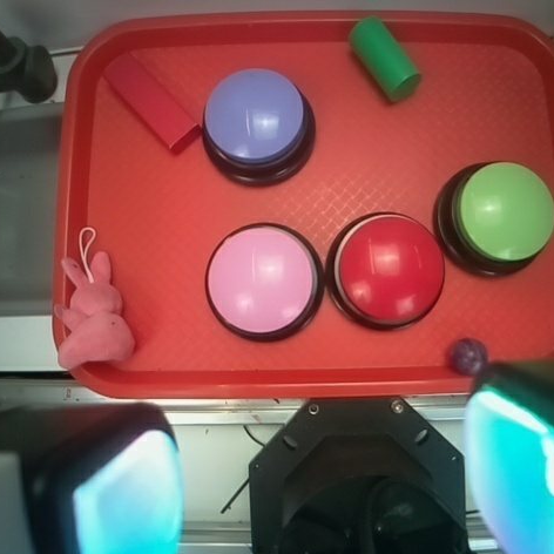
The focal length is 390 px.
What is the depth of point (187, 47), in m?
0.31
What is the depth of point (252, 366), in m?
0.29
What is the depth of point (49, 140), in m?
0.31
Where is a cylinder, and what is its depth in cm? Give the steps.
Pixel: (385, 55)
Edge pixels: (357, 22), (410, 94)
Size in the image = sqrt((410 - 357)^2 + (94 - 22)^2) = 89 px
Physical size: about 6.9 cm
Distance = focal length * physical size / size in the image = 390 * 6.9 / 89 = 30.2 cm
